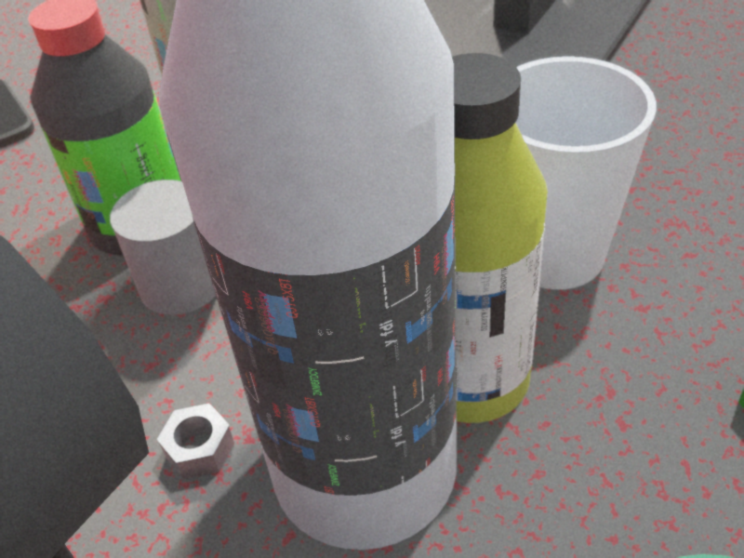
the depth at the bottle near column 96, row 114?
It's about 39.2 centimetres away.

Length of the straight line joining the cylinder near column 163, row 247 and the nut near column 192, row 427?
They're about 8.3 centimetres apart.

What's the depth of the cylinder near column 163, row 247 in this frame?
Approximately 39.0 centimetres.

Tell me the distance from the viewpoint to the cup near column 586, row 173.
35.1 centimetres from the camera.

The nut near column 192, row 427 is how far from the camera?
That's 36.6 centimetres.

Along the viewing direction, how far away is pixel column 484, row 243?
Pixel column 484, row 243 sits about 28.9 centimetres away.

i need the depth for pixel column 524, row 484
The depth is 34.2 centimetres.

